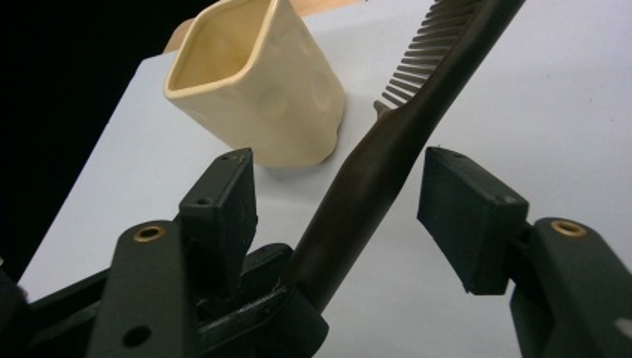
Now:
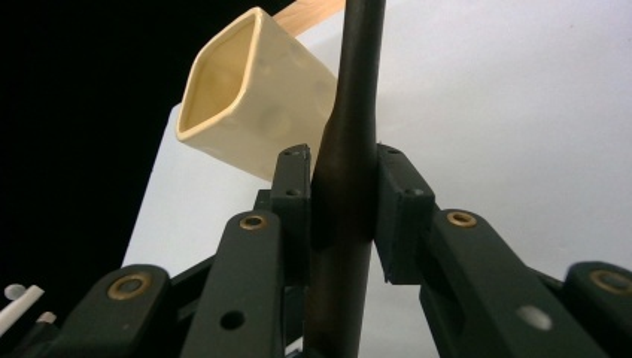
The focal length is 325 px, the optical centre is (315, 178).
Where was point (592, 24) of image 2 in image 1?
[564, 80]
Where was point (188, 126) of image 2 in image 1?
[179, 85]
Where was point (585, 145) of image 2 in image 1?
[541, 181]
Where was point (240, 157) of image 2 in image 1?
[227, 129]
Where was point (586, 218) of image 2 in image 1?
hidden
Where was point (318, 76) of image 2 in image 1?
[319, 67]
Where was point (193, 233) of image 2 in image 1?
[148, 196]
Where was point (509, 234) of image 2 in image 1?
hidden
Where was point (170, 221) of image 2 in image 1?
[123, 179]
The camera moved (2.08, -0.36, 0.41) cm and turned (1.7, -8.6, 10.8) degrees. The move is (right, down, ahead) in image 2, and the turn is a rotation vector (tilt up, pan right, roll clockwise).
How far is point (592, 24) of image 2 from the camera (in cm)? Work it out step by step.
Same point in image 1: (564, 80)
Lens distortion: small
Corrected for the turn = (564, 80) rotated by (-1.7, 8.6, -10.8) degrees = (622, 23)
Shift in x = 622 - 592 = 30 px
Pixels from centre = 622 - 315 = 307 px
Depth = (focal length * move right - pixels from centre * move ahead) / shift = (325 * 2.08 - 307 * 0.41) / 30 = (676 - 125.87) / 30 = 550.13 / 30 = 18.3 cm
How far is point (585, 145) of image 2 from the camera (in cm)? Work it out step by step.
Same point in image 1: (541, 181)
Lens distortion: small
Corrected for the turn = (541, 181) rotated by (-1.7, 8.6, -10.8) degrees = (619, 139)
Shift in x = 619 - 585 = 34 px
Pixels from centre = 619 - 315 = 304 px
Depth = (focal length * move right - pixels from centre * move ahead) / shift = (325 * 2.08 - 304 * 0.41) / 34 = (676 - 124.64) / 34 = 551.36 / 34 = 16.2 cm
